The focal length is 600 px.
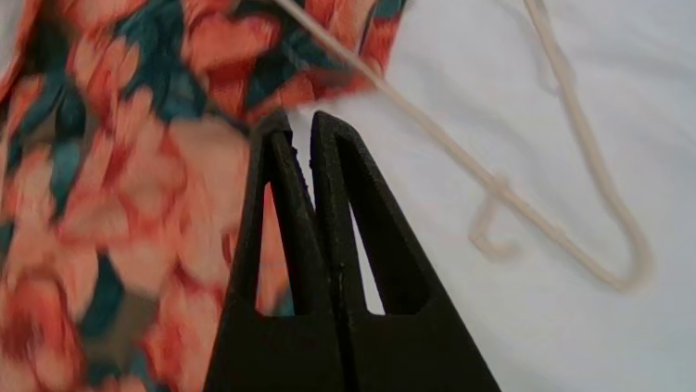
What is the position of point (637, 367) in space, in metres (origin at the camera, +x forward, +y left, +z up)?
(0.277, -0.120, -0.072)

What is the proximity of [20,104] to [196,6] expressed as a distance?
0.151m

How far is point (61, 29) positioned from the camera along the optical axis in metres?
0.379

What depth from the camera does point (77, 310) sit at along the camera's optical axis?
0.349 m

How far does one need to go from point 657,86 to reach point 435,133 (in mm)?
98

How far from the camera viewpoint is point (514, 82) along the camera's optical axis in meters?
0.298

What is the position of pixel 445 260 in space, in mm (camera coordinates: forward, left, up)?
(299, -45, -30)

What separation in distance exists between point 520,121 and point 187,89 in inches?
6.90

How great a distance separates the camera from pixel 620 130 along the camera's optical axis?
286 mm

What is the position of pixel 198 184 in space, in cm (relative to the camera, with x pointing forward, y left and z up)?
(33.8, 8.7, 0.7)

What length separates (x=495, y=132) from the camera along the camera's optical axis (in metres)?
0.298

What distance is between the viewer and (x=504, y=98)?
299mm

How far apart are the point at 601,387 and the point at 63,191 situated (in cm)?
31.0

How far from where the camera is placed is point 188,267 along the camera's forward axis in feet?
1.096

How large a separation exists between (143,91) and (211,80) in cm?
6.0

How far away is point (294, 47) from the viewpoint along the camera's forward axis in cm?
31.3

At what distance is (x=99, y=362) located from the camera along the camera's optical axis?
13.38 inches

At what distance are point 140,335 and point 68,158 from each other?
12.3cm
